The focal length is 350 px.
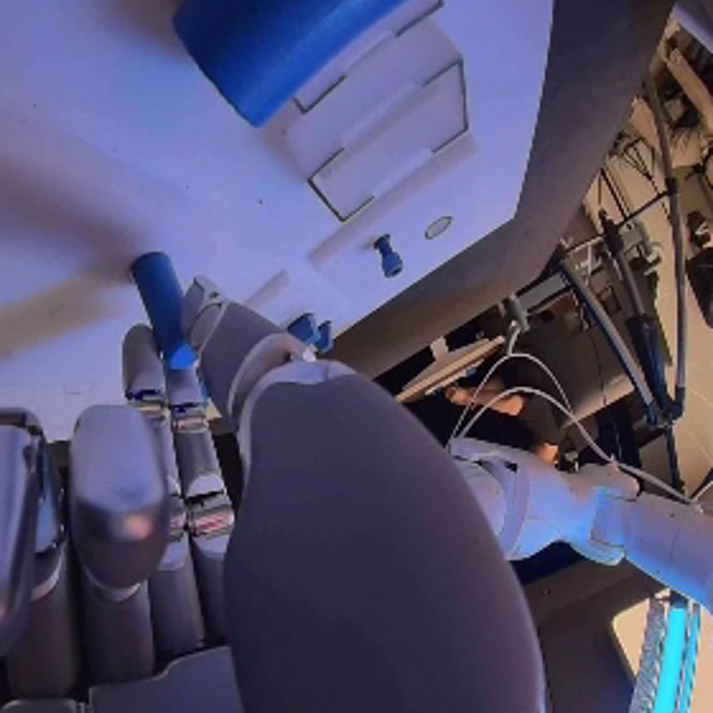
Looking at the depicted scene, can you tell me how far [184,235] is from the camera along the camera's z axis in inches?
5.35

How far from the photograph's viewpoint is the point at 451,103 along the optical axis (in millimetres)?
125

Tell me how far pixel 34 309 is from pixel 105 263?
37 millimetres

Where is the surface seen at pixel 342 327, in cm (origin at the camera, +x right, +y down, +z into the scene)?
(-1.4, -2.4, 35.0)

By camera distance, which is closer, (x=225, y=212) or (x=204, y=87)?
(x=204, y=87)

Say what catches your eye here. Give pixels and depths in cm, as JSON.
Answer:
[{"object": "small blue peg", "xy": [159, 301], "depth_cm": 11.6}]

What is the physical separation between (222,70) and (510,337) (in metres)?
1.51

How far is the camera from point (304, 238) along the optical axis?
191 mm

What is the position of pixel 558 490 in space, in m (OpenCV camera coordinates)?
(0.267, 0.121, 0.400)

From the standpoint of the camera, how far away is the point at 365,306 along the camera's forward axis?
333 millimetres

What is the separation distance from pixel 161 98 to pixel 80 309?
9.4 cm

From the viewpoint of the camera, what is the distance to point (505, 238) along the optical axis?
387mm

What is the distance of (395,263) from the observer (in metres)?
0.22

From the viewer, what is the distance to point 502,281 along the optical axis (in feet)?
1.85

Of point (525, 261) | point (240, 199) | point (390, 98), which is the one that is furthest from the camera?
point (525, 261)

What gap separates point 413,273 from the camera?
320mm

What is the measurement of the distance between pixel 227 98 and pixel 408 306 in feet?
1.24

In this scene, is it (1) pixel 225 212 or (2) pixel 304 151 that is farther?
(1) pixel 225 212
